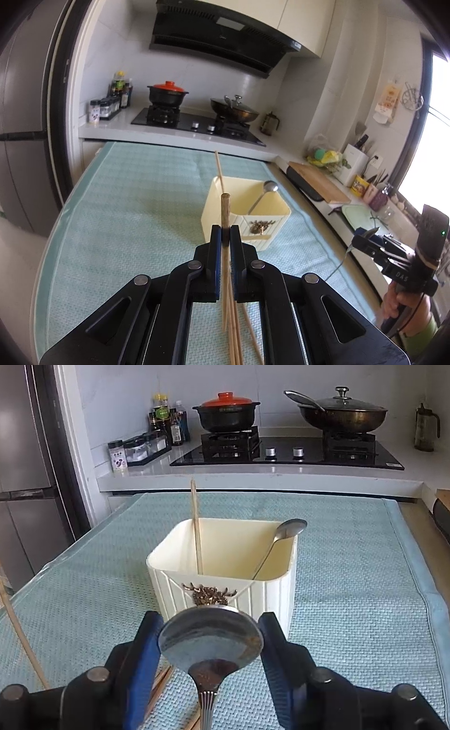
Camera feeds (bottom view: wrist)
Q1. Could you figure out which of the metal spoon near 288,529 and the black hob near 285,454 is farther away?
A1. The black hob.

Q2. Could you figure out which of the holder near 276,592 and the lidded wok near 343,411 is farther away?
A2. The lidded wok.

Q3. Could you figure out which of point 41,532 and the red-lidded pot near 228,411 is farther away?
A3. Point 41,532.

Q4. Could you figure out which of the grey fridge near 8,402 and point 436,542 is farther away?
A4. The grey fridge near 8,402.

